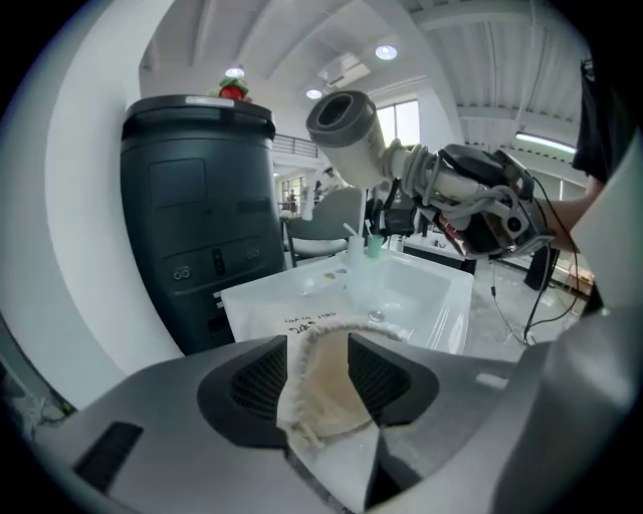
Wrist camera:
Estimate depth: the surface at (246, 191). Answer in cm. 44.4 cm
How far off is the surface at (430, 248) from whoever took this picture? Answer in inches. 35.5 in
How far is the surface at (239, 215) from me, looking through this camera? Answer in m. 0.446 m
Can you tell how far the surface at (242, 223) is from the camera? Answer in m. 0.460 m
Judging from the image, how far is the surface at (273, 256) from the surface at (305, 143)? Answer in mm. 7393 mm
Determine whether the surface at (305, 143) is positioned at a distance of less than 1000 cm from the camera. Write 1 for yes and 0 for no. 1
